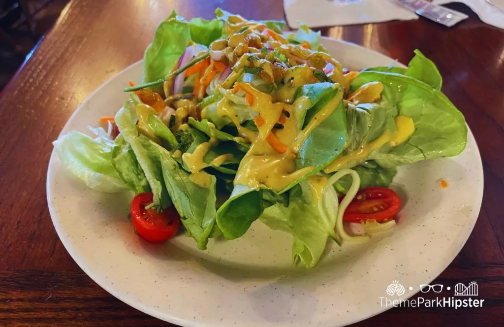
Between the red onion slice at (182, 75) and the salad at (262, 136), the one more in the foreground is the salad.
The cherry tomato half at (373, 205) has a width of 0.8 inches.
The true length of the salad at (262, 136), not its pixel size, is 8.8 inches.
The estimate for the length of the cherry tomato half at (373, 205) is 1.3 inches.
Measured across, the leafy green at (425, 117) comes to 2.4 inches.
